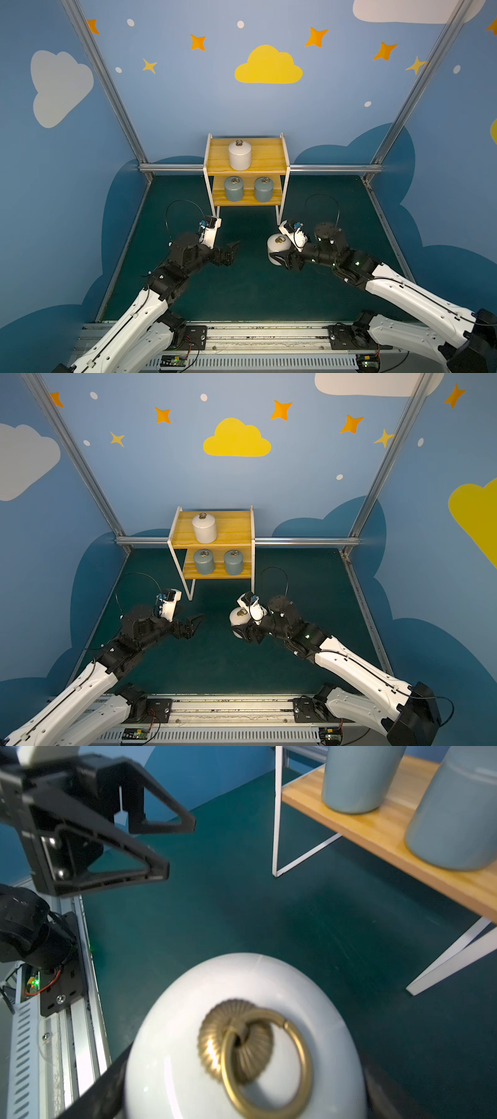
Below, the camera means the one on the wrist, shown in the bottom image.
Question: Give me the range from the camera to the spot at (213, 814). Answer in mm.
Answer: Roughly 607 millimeters from the viewpoint.

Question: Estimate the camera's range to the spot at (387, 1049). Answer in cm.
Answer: The camera is 28.1 centimeters from the spot at (387, 1049).

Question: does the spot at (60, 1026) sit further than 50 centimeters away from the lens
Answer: nope

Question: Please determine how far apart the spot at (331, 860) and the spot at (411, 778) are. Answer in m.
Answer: About 0.178 meters apart.

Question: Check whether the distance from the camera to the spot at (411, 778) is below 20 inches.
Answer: yep

